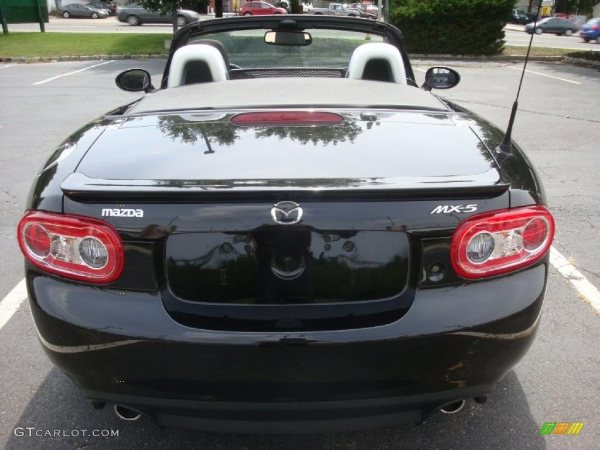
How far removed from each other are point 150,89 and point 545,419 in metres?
3.22

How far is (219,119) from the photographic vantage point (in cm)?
230

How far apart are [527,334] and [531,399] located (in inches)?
32.7

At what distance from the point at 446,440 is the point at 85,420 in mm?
1540

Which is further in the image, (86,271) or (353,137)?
(353,137)

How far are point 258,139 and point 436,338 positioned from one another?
0.95 m

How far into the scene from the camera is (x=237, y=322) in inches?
66.3

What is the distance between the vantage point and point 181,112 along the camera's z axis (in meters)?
2.45

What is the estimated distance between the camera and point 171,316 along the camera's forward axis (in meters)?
1.69

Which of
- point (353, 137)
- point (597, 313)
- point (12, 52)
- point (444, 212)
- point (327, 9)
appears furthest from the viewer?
point (327, 9)

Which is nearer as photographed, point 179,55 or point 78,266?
point 78,266

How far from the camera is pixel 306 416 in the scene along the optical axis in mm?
1735

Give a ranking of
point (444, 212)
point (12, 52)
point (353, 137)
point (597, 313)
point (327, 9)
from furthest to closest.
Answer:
point (327, 9) → point (12, 52) → point (597, 313) → point (353, 137) → point (444, 212)

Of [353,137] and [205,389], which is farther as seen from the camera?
[353,137]

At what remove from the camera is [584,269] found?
386cm

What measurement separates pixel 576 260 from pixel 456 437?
91.5 inches

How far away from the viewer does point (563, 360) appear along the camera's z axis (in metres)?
2.80

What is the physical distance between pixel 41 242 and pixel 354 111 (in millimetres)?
1392

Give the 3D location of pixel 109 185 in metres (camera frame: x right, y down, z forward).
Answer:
(-0.60, -0.12, 1.68)

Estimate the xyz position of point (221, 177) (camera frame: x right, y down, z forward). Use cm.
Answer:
(-25, -15, 169)

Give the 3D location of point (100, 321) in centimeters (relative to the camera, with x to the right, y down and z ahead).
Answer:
(-63, 30, 169)

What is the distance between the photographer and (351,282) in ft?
5.62

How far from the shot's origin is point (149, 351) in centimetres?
167
